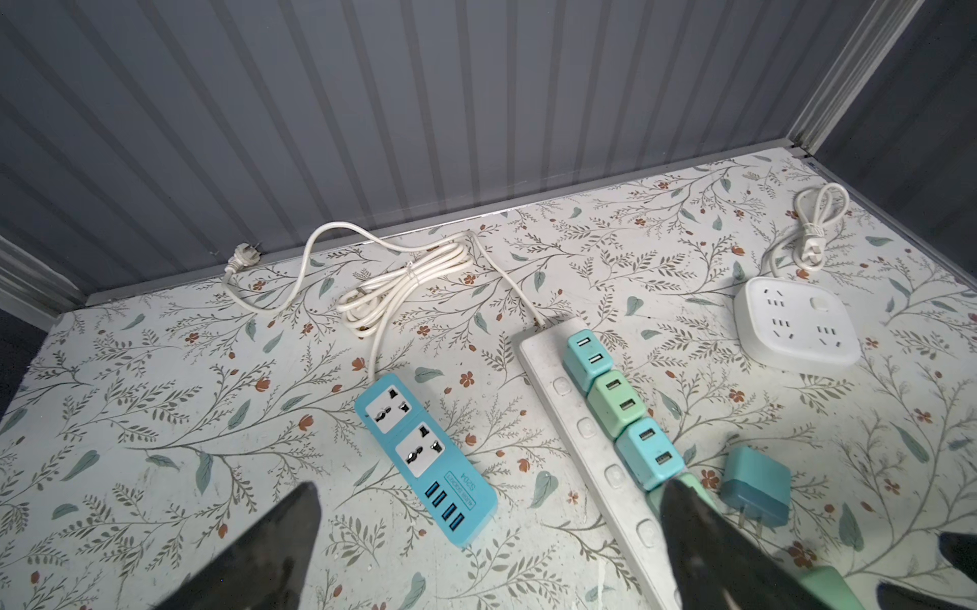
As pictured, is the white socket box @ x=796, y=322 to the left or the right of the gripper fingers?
right
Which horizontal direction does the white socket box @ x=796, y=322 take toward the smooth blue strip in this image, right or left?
left
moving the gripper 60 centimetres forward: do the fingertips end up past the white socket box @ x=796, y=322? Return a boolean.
True
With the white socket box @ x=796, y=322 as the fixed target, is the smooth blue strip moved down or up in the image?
up
